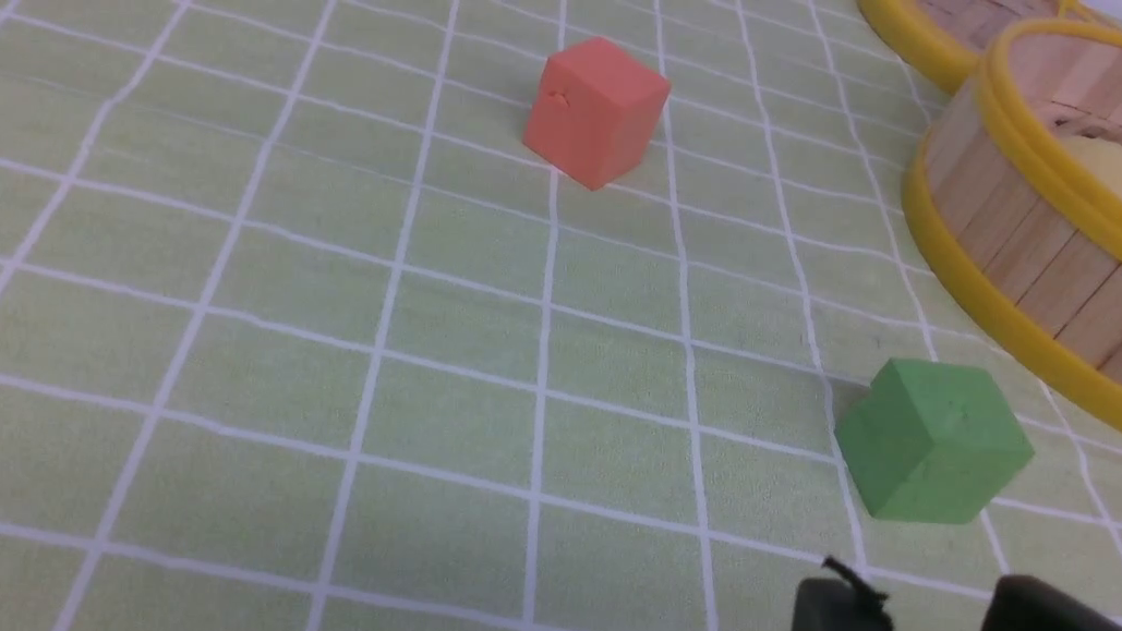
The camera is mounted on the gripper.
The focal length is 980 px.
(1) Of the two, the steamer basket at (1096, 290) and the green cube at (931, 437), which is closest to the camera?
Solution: green cube
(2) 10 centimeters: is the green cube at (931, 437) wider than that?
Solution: No.
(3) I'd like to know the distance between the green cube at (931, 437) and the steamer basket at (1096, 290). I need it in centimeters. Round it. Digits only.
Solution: 13
